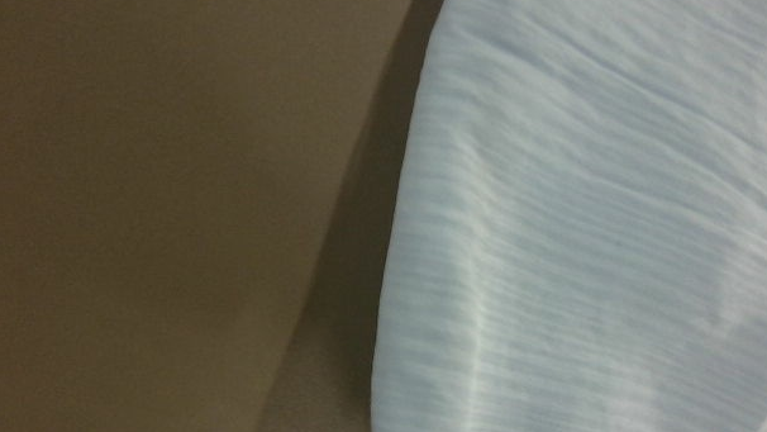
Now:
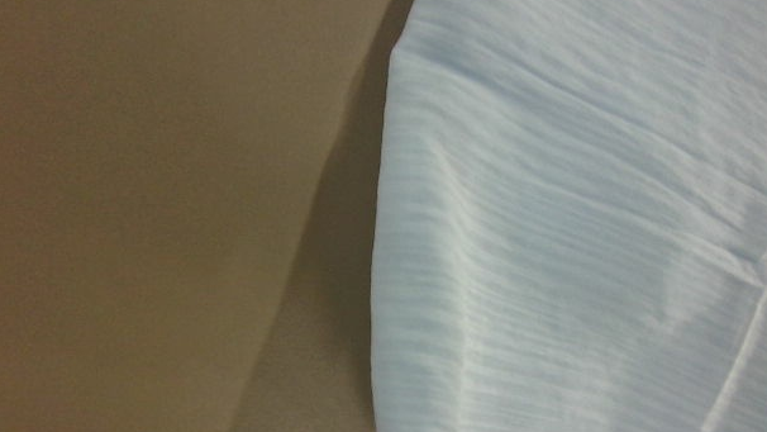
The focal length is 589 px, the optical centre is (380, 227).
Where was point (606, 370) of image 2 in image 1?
[653, 377]
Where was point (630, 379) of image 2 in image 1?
[678, 387]
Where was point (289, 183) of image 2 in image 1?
[312, 171]
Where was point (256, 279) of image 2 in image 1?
[276, 276]
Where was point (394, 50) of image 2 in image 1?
[433, 28]
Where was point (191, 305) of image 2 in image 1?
[205, 305]
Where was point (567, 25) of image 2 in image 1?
[619, 0]
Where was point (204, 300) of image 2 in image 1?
[219, 300]
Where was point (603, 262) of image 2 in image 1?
[652, 261]
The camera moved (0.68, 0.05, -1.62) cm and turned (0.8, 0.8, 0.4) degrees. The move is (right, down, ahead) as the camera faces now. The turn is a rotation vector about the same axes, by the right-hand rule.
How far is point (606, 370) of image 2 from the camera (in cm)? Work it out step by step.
Same point in image 1: (653, 377)
Lens distortion: small
Corrected for the turn = (653, 377) rotated by (-0.8, -0.8, -0.4) degrees = (645, 383)
Parallax in x = 645 − 606 = 39 px
Pixels from centre = 645 − 380 = 265 px
Depth = (focal length × move right − pixels from centre × move ahead) / parallax = (589 × 0.68 − 265 × (-1.62)) / 39 = (400.52 − (-429.3)) / 39 = 829.82 / 39 = 21.3 cm
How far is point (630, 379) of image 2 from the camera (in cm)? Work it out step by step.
Same point in image 1: (678, 387)
Lens distortion: small
Corrected for the turn = (678, 387) rotated by (-0.8, -0.8, -0.4) degrees = (670, 393)
Parallax in x = 670 − 630 = 40 px
Pixels from centre = 670 − 380 = 290 px
Depth = (focal length × move right − pixels from centre × move ahead) / parallax = (589 × 0.68 − 290 × (-1.62)) / 40 = (400.52 − (-469.8)) / 40 = 870.32 / 40 = 21.8 cm
